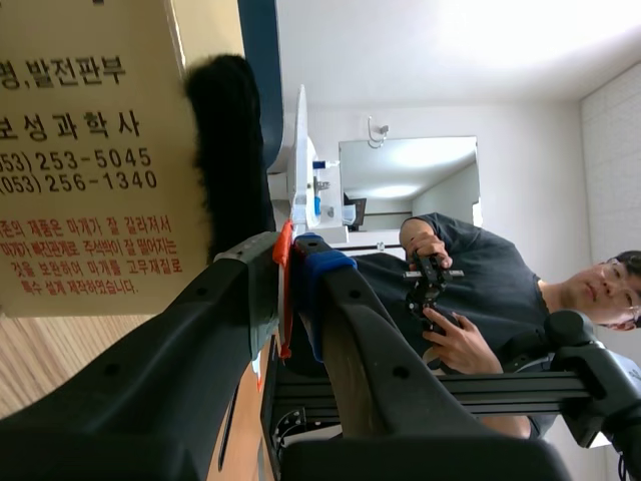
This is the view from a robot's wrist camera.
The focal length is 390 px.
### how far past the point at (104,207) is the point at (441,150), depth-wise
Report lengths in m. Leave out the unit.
2.65

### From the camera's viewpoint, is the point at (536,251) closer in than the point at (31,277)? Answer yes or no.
no

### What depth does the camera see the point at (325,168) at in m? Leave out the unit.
2.70

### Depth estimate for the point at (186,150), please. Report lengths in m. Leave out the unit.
0.13

